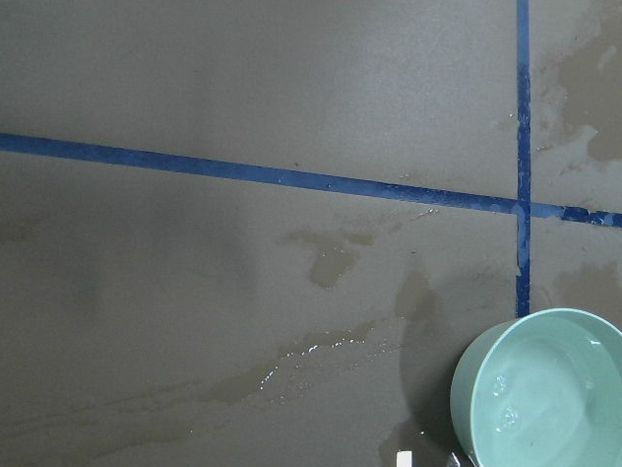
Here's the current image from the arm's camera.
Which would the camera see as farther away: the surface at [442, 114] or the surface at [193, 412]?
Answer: the surface at [442, 114]
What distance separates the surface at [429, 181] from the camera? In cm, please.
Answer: 29.8 centimetres
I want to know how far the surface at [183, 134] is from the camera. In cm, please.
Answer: 26.9 centimetres
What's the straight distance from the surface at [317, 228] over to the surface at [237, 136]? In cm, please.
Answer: 7.3 centimetres
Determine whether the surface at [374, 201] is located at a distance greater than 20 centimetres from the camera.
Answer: yes
